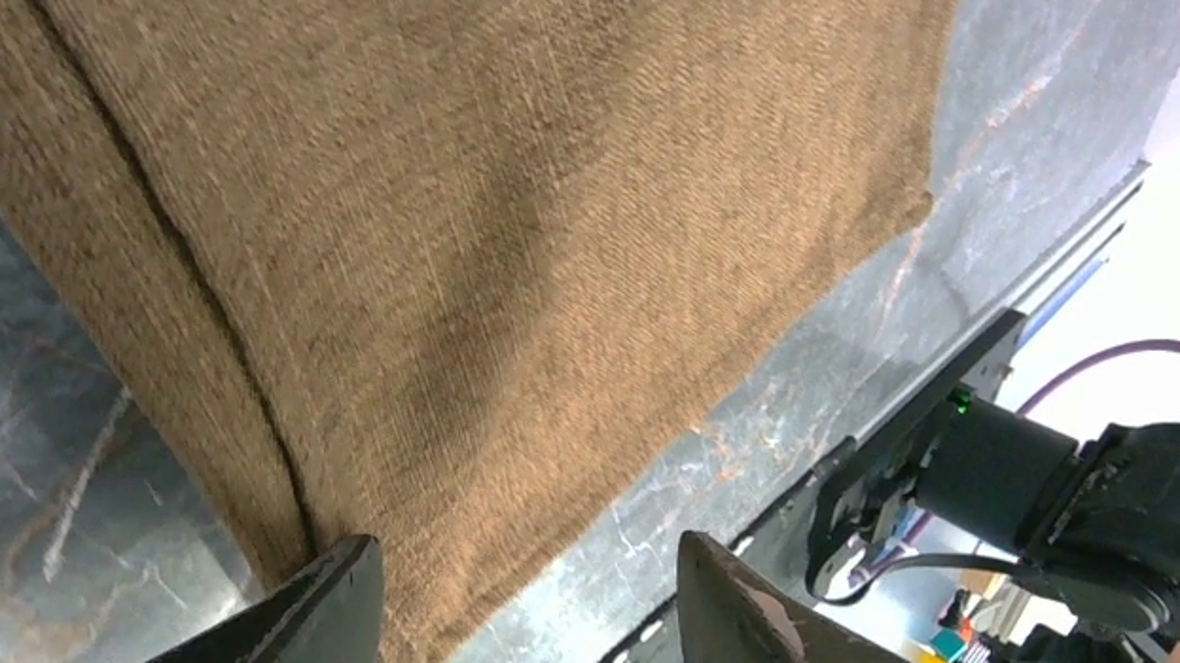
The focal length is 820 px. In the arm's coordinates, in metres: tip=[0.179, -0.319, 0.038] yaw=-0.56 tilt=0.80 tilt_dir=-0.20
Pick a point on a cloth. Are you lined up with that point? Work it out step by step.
Cloth: pixel (430, 228)
Where the gripper would land if lowered vertically: (445, 494)
Offset right in the image: about 0.003 m
Offset up in the image: about 0.054 m
Image right, in the arm's axes = (cos(yaw), sin(yaw)) = (cos(-0.56), sin(-0.56)) = (0.847, -0.531)
Image up, in the arm's axes = (-sin(yaw), cos(yaw)) = (0.531, 0.847)
Move = offset right * image right + offset up * image up = 0.003 * (0.847, -0.531) + 0.054 * (0.531, 0.847) = (0.031, 0.044) m
New position = tip + move = (0.179, -0.319) + (0.031, 0.044) = (0.210, -0.275) m
Distance to move = sqrt(0.031^2 + 0.044^2) = 0.054 m
Lined up (within 0.02 m)? 0.054 >= 0.02, so no
